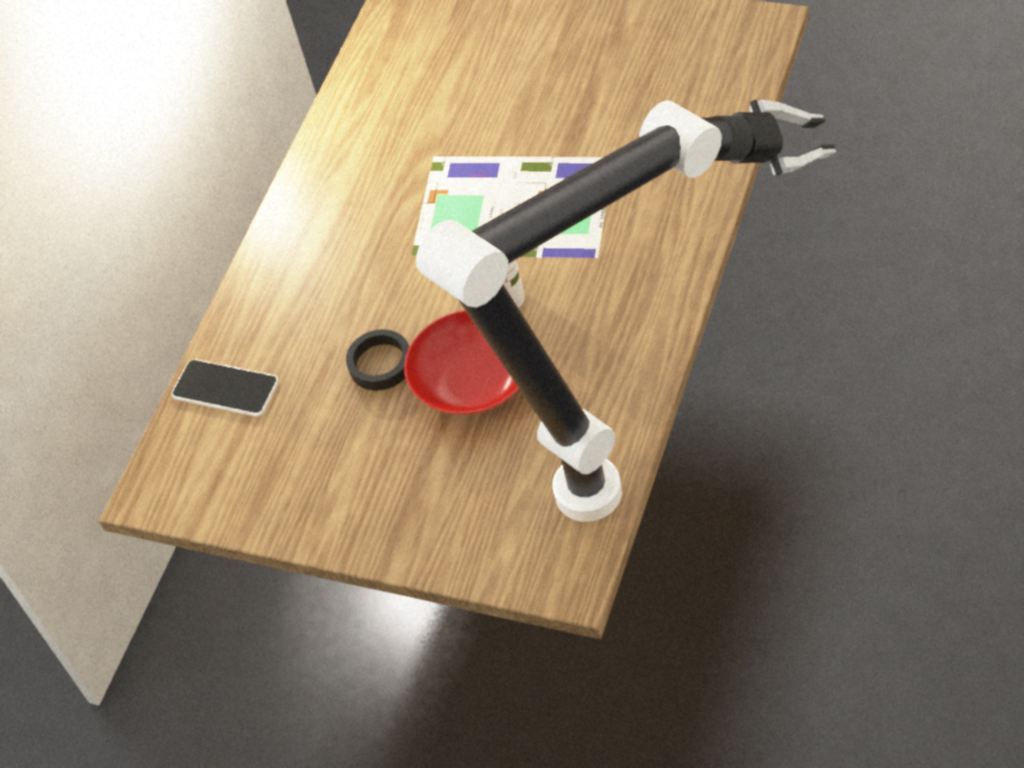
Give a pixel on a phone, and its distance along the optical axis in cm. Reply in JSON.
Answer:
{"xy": [225, 387], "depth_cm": 293.7}

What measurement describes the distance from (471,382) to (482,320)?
0.607 metres

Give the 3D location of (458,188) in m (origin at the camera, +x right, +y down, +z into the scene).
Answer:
(-0.086, -0.315, 3.119)

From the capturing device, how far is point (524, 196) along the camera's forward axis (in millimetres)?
3087

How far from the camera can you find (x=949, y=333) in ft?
11.982

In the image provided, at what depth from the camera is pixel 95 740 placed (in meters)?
3.409

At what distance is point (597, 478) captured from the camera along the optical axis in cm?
266.5

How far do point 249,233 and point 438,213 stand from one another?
0.311 meters

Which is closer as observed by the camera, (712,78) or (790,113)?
(790,113)

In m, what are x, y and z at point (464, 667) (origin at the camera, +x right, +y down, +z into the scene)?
(-0.083, 0.496, 3.384)

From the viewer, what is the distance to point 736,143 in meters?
2.513

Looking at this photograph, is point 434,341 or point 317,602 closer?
point 434,341

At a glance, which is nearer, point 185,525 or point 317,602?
point 185,525

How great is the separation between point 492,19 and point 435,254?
1254mm

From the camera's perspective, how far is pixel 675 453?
358.4 centimetres

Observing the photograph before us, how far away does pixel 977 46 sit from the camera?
408.1 cm

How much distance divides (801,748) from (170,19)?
161.5 cm

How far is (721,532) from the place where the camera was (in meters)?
3.468
